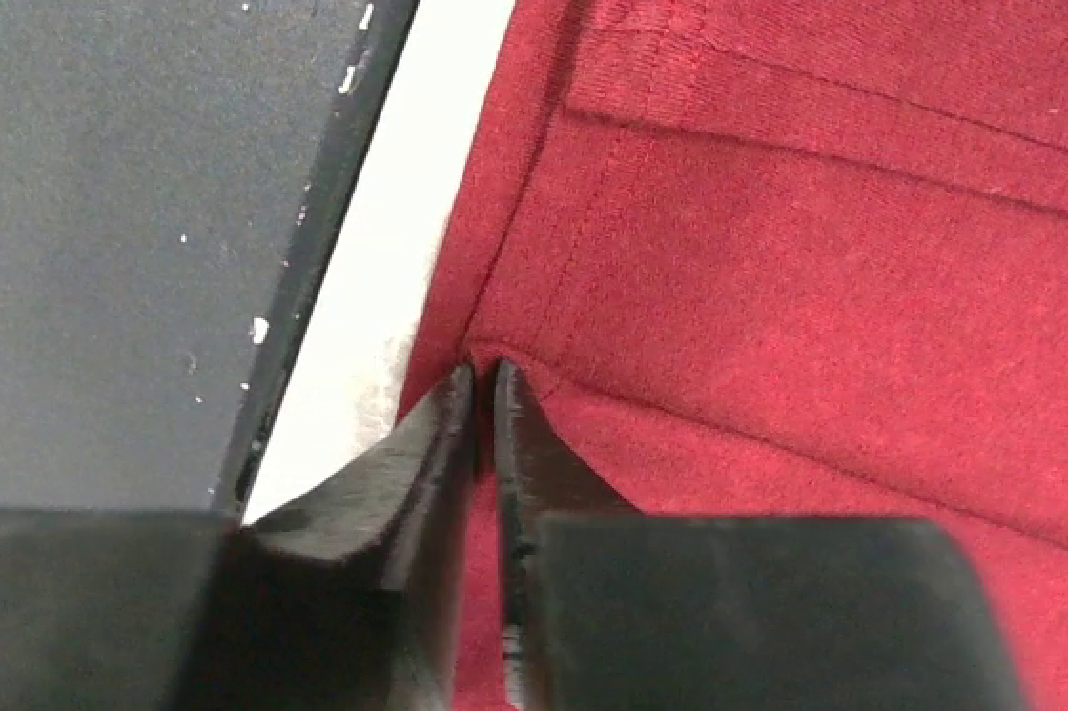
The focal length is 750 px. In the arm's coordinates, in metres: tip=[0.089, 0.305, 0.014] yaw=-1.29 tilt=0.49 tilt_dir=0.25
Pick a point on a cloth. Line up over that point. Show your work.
Cloth: pixel (777, 233)
Going straight down, the gripper lands at: (484, 382)
Error right in the image: about 0.054 m
Error up in the image: about 0.030 m
Image right, in the arm's axes = (cos(yaw), sin(yaw)) = (cos(-1.29), sin(-1.29)) = (0.277, -0.961)
Image up, in the arm's axes = (-sin(yaw), cos(yaw)) = (0.961, 0.277)
Move = error right * image right + error up * image up = 0.054 * (0.277, -0.961) + 0.030 * (0.961, 0.277) = (0.044, -0.044) m
Goal = tip + move = (0.089, 0.305) + (0.044, -0.044) = (0.133, 0.261) m
Length of the move = sqrt(0.044^2 + (-0.044)^2) = 0.062 m
Lined up before the move (within 0.02 m)? 0.062 >= 0.02, so no
